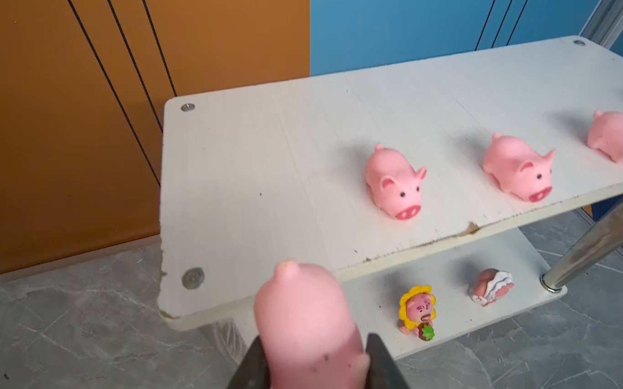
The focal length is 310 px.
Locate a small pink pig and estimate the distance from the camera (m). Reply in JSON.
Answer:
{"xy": [298, 302], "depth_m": 0.086}

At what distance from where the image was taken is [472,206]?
209 millimetres

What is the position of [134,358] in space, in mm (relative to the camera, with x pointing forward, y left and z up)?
(475, 262, -226)

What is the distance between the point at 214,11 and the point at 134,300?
44.3 centimetres

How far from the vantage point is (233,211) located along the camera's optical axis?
205 mm

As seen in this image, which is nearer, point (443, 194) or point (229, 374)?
point (443, 194)

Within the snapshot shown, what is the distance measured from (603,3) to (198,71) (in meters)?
0.745

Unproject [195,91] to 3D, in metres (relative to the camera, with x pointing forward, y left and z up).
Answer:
(0.445, 0.170, 0.142)

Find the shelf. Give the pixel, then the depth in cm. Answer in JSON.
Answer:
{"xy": [269, 173], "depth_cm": 22.6}

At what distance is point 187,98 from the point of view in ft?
0.932

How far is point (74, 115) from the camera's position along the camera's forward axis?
0.418 meters

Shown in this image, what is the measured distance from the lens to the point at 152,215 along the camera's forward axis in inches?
23.29

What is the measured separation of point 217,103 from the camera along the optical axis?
28.1cm

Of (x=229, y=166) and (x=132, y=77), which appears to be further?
(x=132, y=77)

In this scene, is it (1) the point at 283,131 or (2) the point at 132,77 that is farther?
(2) the point at 132,77

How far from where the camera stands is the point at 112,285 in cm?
54.4

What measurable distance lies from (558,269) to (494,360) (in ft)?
0.521

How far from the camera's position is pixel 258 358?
0.275 feet

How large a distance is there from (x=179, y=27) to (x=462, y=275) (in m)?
0.524
